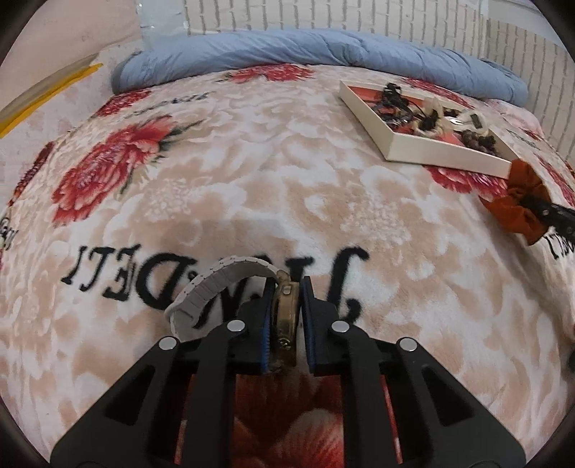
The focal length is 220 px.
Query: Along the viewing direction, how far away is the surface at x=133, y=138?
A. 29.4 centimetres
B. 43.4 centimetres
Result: A
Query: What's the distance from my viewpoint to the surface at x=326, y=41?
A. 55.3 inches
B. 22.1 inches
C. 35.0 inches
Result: B
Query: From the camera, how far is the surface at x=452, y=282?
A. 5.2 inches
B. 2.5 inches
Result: A
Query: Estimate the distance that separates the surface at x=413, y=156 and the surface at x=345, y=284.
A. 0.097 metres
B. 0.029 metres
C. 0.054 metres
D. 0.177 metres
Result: D
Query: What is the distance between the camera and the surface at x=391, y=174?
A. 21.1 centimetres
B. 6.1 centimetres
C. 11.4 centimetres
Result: A
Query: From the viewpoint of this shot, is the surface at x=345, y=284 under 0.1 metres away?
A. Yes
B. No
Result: B
